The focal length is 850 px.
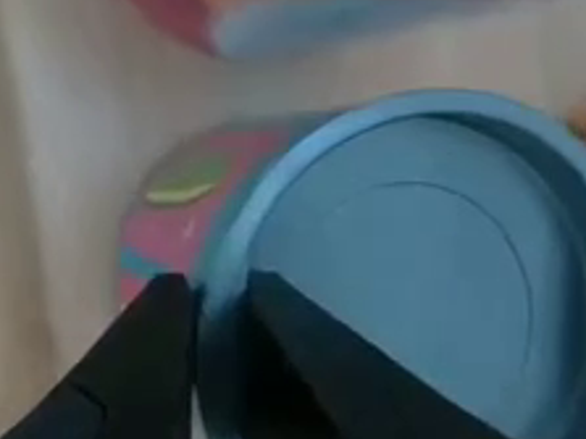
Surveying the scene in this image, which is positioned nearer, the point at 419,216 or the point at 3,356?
the point at 419,216

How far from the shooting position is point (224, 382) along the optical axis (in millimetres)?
102

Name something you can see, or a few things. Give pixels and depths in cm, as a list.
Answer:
- blue lid [434,282]: 12.2 cm

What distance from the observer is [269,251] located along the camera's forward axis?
11.2 centimetres

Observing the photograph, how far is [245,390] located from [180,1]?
6.7cm

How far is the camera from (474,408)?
128 millimetres

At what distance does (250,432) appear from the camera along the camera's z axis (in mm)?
99

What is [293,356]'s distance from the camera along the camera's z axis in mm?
84

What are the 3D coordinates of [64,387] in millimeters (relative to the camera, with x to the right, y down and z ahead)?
(-20, 15, 73)

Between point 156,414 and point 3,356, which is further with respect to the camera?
point 3,356

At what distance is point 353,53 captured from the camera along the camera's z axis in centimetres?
17.0

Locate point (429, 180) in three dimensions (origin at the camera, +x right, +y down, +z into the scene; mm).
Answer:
(18, -5, 119)

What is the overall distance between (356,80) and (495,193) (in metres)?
0.055

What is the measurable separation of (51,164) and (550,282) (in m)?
0.082

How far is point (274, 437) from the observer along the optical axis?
0.297ft

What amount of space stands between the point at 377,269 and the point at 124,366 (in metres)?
0.049

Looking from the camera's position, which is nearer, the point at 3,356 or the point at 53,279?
the point at 53,279

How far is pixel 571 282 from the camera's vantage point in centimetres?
13.0
